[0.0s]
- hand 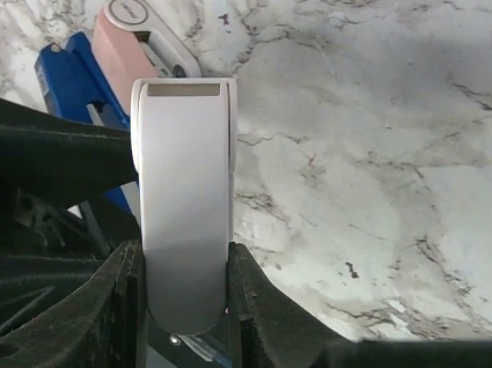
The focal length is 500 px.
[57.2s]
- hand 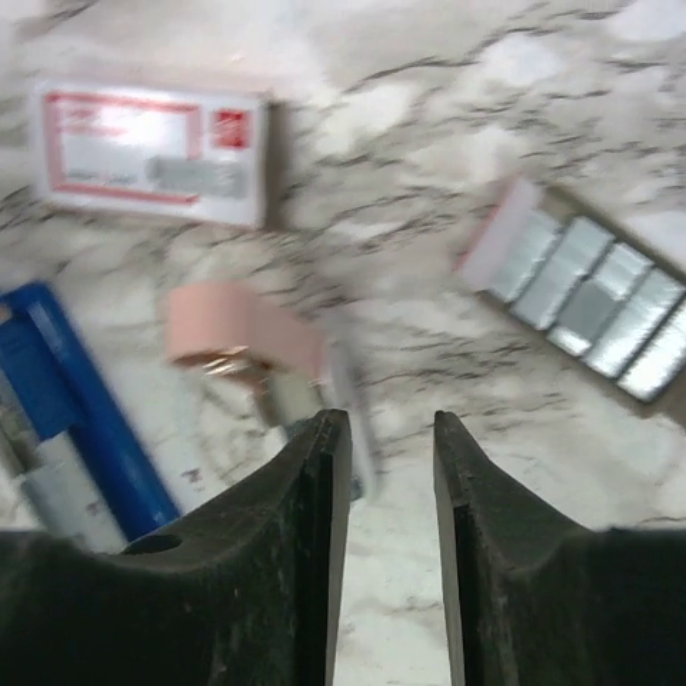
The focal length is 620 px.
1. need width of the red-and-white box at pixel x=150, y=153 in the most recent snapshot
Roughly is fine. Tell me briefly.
That'd be about 0.03 meters.
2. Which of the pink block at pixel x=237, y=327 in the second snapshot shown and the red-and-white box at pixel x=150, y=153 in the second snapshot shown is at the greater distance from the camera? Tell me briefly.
The red-and-white box, I'd say.
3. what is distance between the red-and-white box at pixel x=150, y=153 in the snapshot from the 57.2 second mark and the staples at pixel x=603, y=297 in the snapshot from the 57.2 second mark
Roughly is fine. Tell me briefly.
Somewhere around 0.14 meters.
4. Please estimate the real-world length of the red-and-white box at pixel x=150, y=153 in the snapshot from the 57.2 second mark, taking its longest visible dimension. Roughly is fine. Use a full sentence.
I'd put the red-and-white box at pixel x=150, y=153 in the snapshot from the 57.2 second mark at 0.07 meters.
